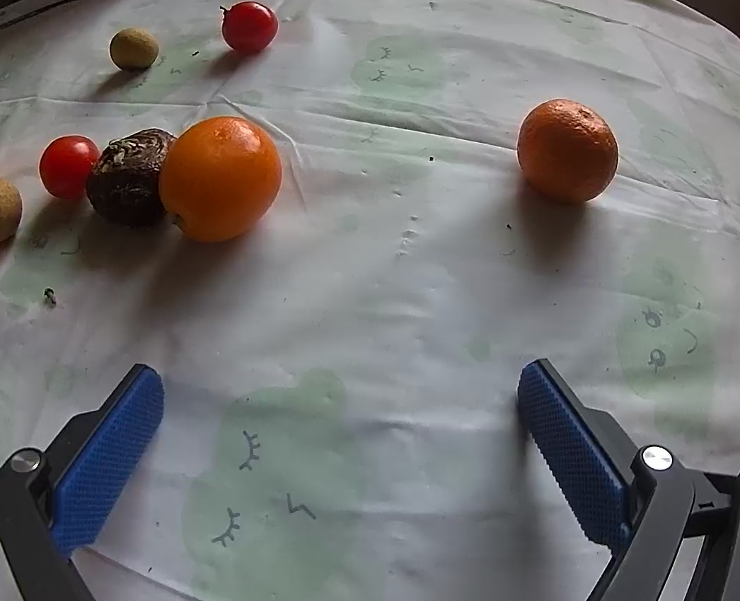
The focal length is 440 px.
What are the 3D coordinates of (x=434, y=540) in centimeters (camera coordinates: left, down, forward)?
(-1.7, 6.1, 9.7)

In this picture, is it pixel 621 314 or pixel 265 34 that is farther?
pixel 265 34

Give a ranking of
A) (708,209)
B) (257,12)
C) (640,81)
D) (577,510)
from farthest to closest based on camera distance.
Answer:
(640,81) → (257,12) → (708,209) → (577,510)

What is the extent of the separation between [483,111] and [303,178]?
88mm

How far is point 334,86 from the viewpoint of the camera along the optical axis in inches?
7.01

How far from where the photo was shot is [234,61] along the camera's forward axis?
188 mm

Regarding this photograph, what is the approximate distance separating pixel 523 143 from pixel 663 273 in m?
0.074

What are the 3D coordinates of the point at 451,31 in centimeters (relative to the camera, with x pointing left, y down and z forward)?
(-4.9, -15.1, 21.0)

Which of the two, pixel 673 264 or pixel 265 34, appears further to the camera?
pixel 265 34

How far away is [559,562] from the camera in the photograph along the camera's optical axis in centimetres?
9.2

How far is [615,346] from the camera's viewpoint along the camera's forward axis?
0.123 m

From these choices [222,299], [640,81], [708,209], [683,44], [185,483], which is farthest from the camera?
[683,44]

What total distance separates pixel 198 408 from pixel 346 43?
0.188 meters

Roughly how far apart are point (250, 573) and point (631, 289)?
0.146 metres

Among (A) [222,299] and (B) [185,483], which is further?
(A) [222,299]

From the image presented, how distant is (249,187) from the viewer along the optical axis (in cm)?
11.9

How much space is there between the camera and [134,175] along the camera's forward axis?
0.411 feet

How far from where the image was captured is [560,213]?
5.81 inches

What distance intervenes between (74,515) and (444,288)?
0.114 metres

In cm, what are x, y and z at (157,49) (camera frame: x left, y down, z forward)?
(11.3, -13.1, 18.2)

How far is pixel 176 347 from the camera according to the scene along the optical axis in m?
0.118

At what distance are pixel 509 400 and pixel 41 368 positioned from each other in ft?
0.470

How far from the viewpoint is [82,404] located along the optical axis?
10.7 centimetres
